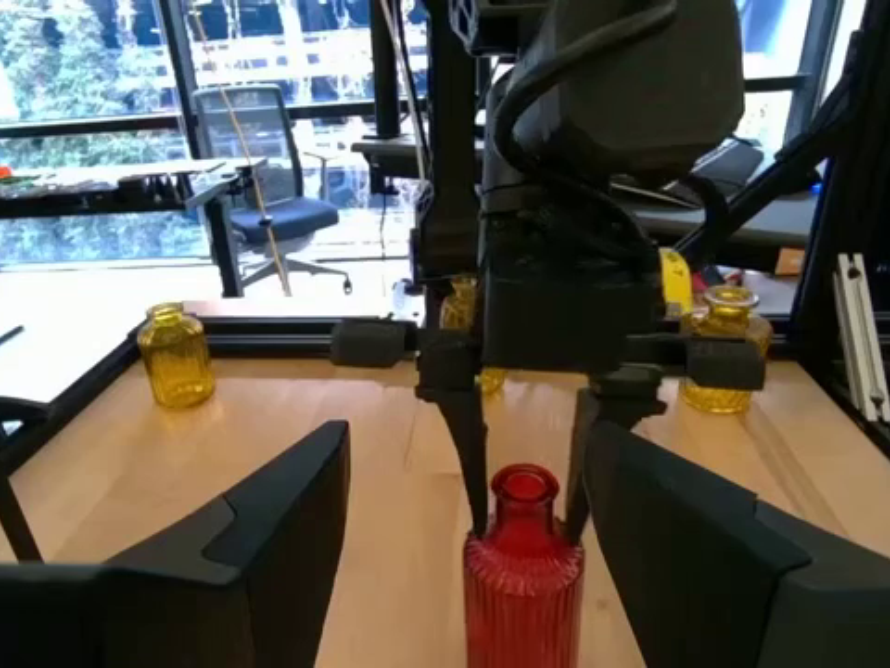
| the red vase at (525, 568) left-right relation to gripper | right |
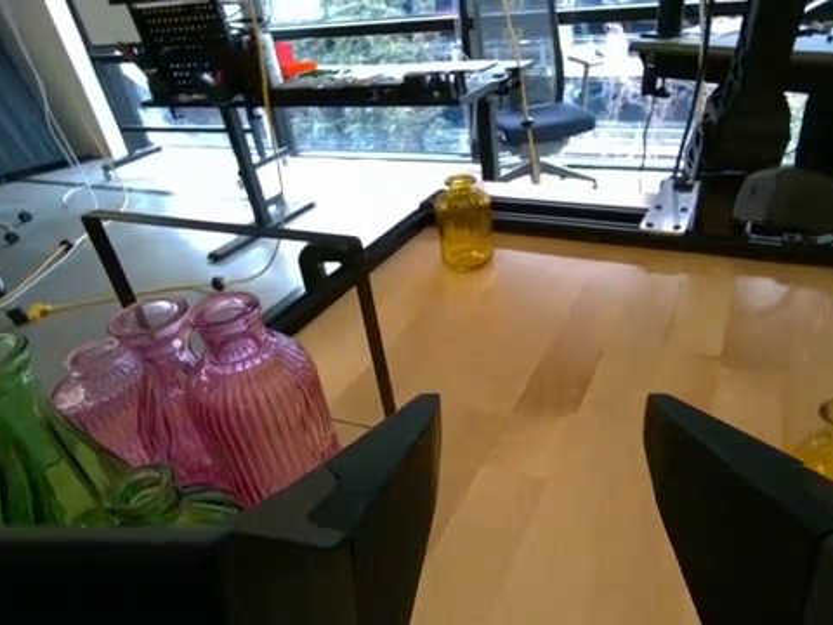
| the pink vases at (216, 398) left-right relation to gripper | left |
